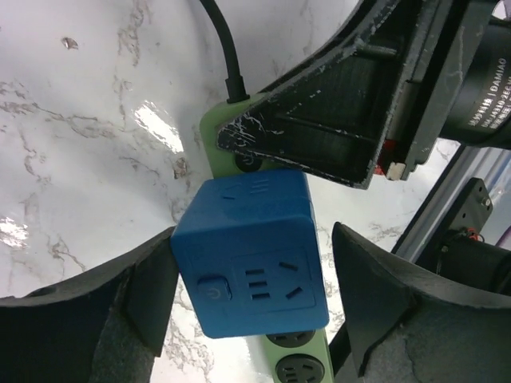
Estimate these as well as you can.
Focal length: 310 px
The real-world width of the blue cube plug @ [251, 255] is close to 6 cm.
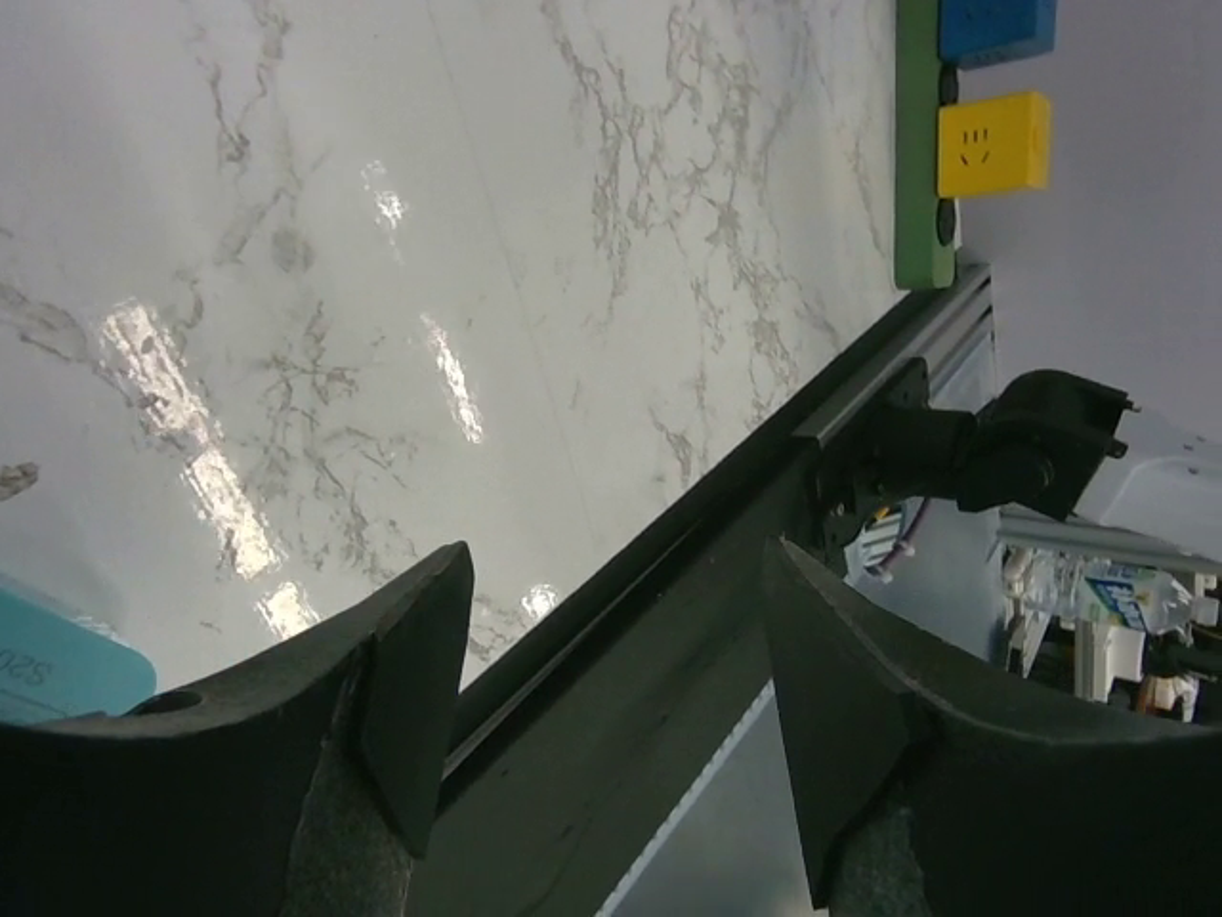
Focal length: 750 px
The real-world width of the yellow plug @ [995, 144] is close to 7 cm.
